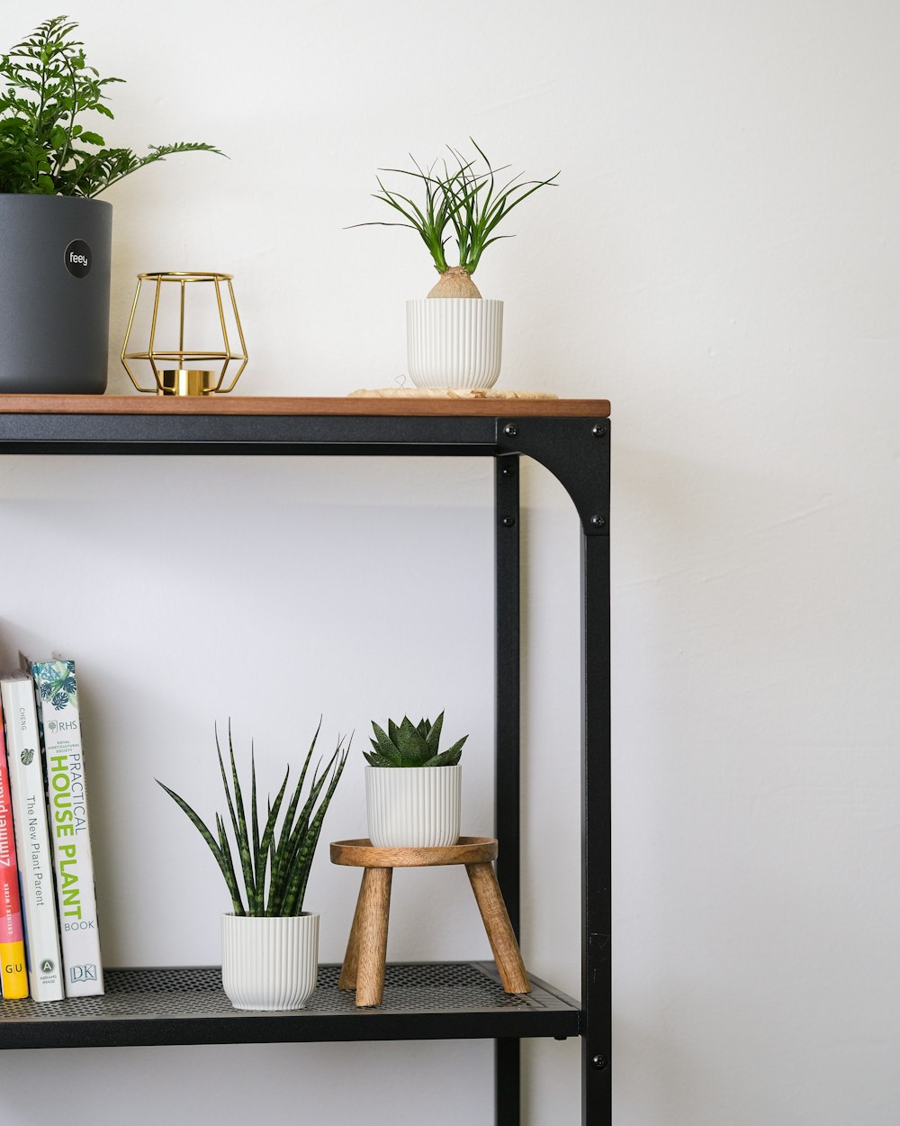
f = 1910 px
Planning a pinch grasp: is the white ribbed ceramic pot at (269, 960) narrower than the 0.51 ft finger gap?
Yes
How far away does the woven placemat sit from the point where this was shot? I need it in feet. A rough figure will do. Reply in plain English.
The camera sees the woven placemat at a depth of 4 ft.
